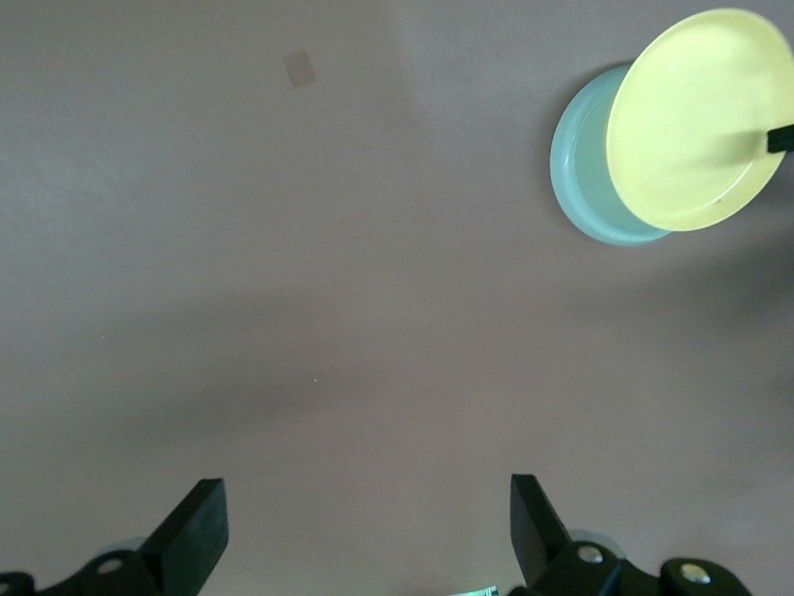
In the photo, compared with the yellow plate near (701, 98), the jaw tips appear lower.
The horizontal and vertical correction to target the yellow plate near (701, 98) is 23.7 cm to the right and 19.9 cm up.
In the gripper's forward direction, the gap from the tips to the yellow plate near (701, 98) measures 21.5 cm.
